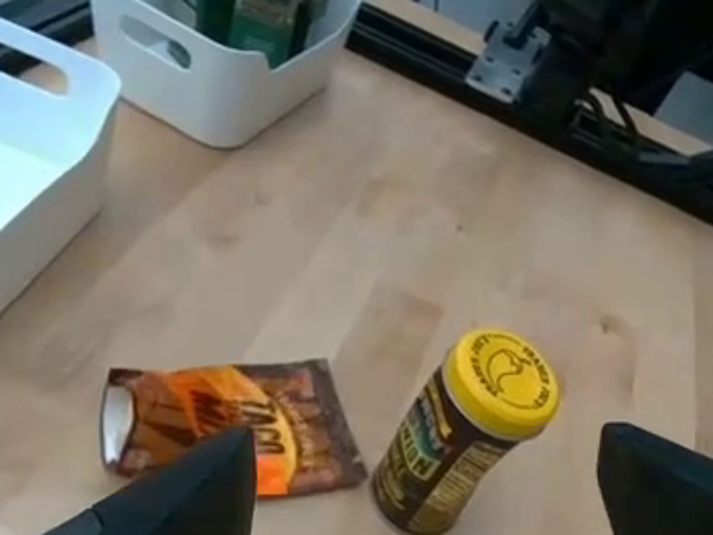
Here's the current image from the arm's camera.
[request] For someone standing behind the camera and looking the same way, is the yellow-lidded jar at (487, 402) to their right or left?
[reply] right
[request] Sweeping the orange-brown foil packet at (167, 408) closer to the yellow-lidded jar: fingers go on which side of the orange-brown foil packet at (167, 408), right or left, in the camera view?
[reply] left
